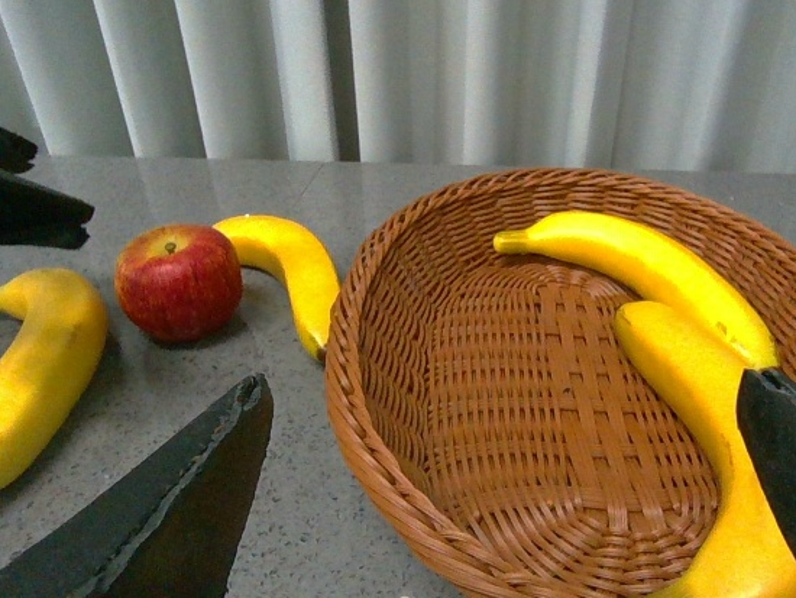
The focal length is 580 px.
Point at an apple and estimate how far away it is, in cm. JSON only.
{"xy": [177, 272], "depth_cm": 32.7}
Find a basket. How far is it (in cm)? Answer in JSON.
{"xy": [495, 423], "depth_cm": 28.5}
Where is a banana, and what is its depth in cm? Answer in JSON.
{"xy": [26, 396], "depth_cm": 27.3}
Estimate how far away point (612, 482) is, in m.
0.257
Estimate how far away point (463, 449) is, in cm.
27.1
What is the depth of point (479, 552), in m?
0.170
